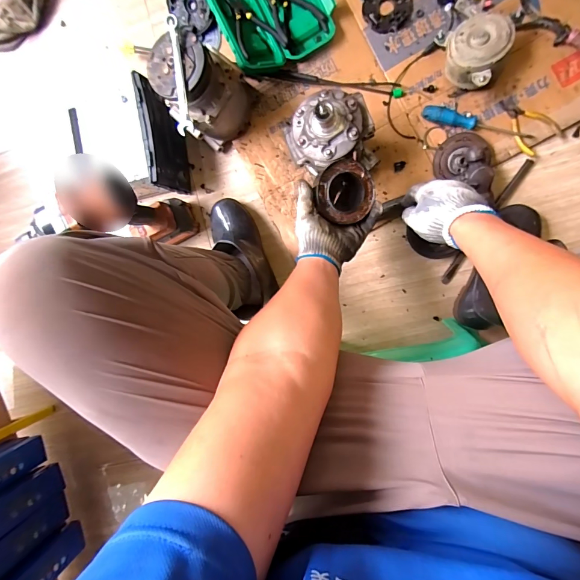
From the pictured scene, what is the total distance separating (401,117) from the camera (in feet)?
2.175

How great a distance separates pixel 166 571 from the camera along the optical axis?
0.161 meters

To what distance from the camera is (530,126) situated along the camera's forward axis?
2.024 feet

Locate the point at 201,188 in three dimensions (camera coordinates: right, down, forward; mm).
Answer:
(-198, -227, 755)

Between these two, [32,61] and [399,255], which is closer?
[399,255]

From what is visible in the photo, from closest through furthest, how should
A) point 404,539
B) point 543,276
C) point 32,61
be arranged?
point 404,539 → point 543,276 → point 32,61

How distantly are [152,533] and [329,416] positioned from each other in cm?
17.6

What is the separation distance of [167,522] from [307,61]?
790 millimetres

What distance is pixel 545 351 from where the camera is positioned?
0.900 feet

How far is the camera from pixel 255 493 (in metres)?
0.204

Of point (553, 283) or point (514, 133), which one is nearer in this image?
point (553, 283)

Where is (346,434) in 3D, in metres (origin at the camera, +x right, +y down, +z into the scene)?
(0.051, 0.129, 0.302)

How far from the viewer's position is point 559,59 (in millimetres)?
605

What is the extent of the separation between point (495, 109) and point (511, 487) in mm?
648

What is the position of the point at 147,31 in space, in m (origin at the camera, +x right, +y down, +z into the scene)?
(-0.326, -0.589, 0.768)

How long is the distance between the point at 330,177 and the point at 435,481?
1.320 feet

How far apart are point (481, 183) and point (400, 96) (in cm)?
23.2

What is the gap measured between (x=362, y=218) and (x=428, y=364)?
264mm

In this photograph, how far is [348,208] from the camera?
1.826 feet

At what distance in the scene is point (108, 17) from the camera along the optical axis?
31.23 inches

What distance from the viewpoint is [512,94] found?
623 millimetres

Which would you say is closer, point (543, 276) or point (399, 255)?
point (543, 276)

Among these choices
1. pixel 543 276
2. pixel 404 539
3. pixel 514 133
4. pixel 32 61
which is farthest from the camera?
pixel 32 61
